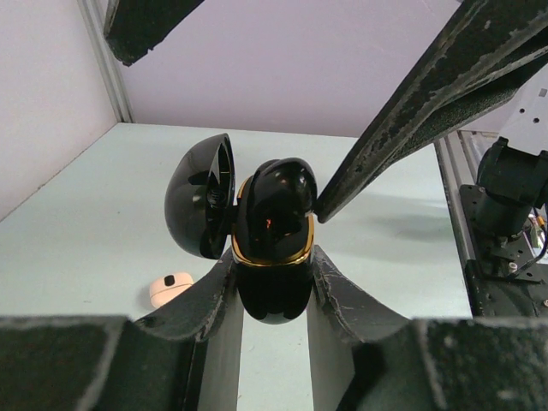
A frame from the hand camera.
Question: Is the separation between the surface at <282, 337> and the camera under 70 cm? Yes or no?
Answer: yes

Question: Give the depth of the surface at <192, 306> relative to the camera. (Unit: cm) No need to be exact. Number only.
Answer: 9

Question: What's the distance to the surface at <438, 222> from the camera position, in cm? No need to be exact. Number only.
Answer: 55

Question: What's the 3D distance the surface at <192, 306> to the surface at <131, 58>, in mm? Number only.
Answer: 81

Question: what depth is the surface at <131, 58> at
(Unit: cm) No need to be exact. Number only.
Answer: 12

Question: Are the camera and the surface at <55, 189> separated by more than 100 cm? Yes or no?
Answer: no

